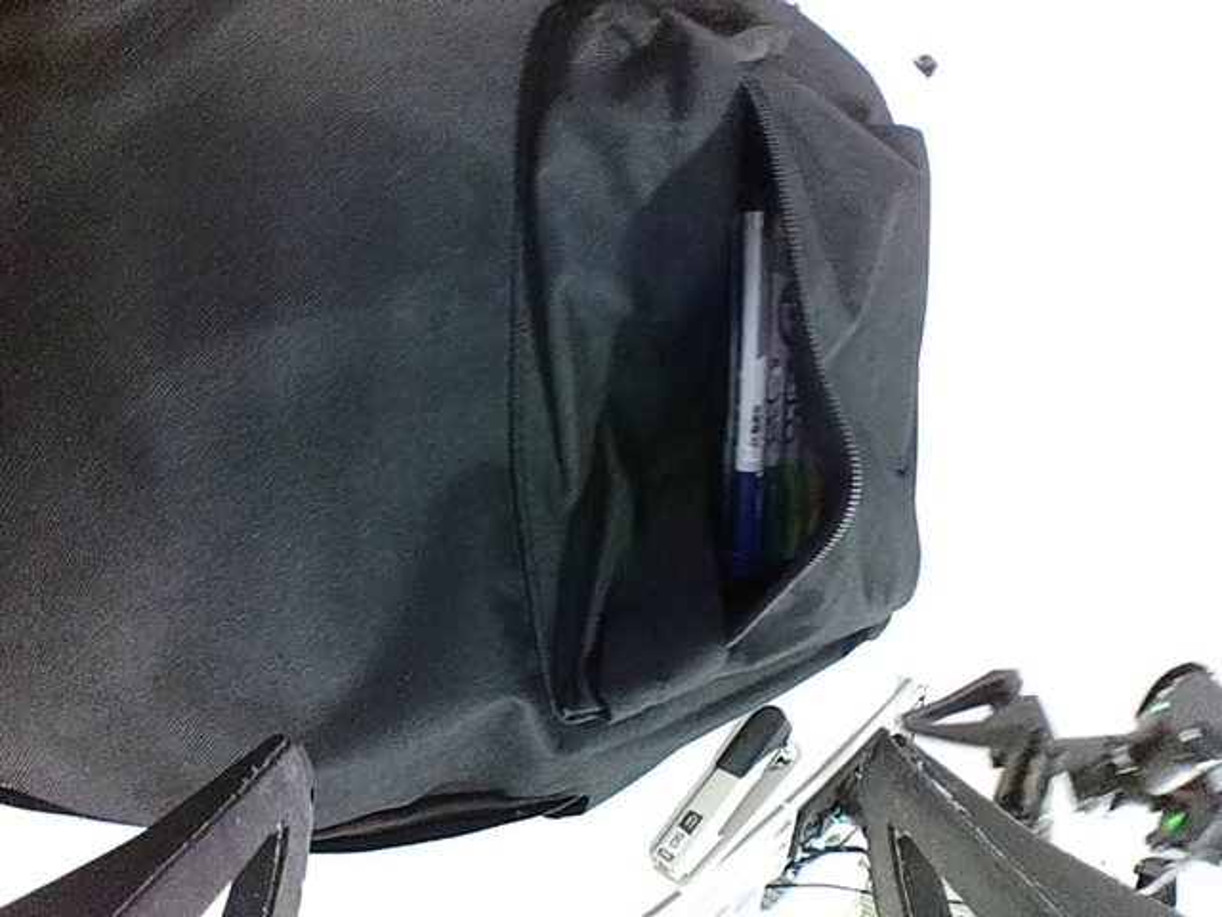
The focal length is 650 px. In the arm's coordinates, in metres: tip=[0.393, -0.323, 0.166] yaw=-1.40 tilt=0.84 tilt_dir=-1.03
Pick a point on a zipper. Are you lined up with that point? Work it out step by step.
Zipper: at (846, 478)
Going straight down, the gripper lands at: (339, 602)
Error right in the image ≈ 0.098 m
Error up in the image ≈ 0.031 m
Image right, in the arm's axes = (cos(yaw), sin(yaw)) = (cos(-1.40), sin(-1.40)) = (0.170, -0.985)
Image up, in the arm's axes = (-sin(yaw), cos(yaw)) = (0.985, 0.170)
Move = error right × image right + error up × image up = 0.098 × (0.170, -0.985) + 0.031 × (0.985, 0.170) = (0.047, -0.091) m
Goal = tip + move = (0.393, -0.323) + (0.047, -0.091) = (0.440, -0.414) m
Distance to move = √(0.047² + (-0.091)²) = 0.102 m
Lined up (within 0.02 m)? 0.102 ≥ 0.02, so no
